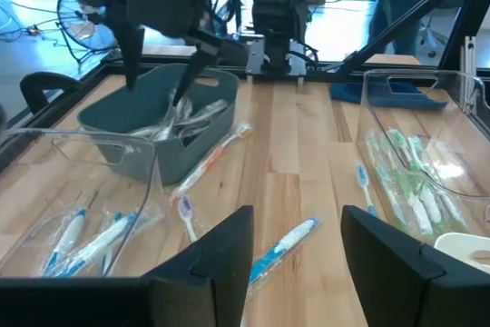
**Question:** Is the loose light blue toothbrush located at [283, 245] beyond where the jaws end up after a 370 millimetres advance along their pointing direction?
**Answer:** No.

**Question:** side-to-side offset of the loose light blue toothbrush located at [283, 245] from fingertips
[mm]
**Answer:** 3 millimetres to the left, more or less.

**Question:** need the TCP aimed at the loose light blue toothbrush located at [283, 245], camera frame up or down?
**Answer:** Move the hand down.

